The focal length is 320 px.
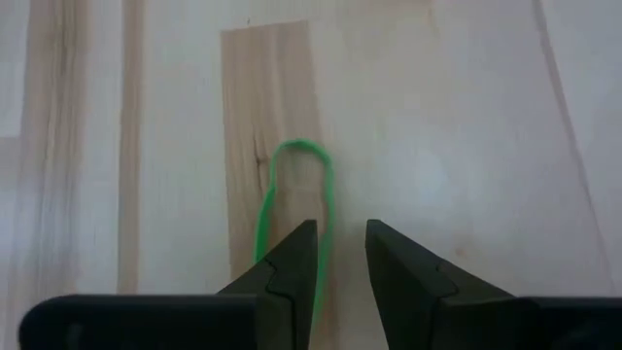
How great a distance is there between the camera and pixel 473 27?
0.130 meters

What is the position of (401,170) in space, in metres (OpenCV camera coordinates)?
(0.034, -0.003, 0.121)

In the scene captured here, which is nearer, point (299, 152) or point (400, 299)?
point (400, 299)

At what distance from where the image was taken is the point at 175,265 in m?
0.120

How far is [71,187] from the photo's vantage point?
5.07 inches

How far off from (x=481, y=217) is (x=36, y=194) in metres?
0.177

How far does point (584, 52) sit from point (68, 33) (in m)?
0.220

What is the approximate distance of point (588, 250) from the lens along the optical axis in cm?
11.2

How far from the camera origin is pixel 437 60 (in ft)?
0.420

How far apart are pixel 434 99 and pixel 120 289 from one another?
14.3 cm

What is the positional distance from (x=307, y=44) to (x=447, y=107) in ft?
0.207

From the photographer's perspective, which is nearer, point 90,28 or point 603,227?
point 603,227

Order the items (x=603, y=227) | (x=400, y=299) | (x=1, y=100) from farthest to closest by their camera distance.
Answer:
(x=1, y=100) → (x=603, y=227) → (x=400, y=299)

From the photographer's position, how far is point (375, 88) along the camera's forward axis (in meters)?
0.128

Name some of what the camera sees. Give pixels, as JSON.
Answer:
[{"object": "green band", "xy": [328, 226]}]

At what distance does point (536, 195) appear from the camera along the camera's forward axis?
116mm

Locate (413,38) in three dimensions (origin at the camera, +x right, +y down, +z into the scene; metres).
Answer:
(0.042, -0.058, 0.130)

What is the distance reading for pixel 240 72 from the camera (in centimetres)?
13.3
